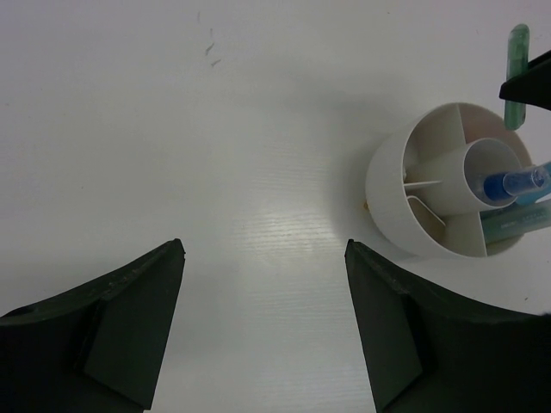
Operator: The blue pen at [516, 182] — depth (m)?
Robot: approximately 0.257 meters
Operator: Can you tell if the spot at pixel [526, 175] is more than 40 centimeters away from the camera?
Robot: no
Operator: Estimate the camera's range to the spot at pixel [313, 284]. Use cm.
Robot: approximately 35.8 centimeters
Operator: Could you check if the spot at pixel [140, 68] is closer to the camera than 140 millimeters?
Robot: no
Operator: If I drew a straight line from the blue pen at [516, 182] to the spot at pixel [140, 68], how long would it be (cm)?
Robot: approximately 36.4 centimeters
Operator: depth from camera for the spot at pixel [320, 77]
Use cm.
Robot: approximately 39.5 centimeters
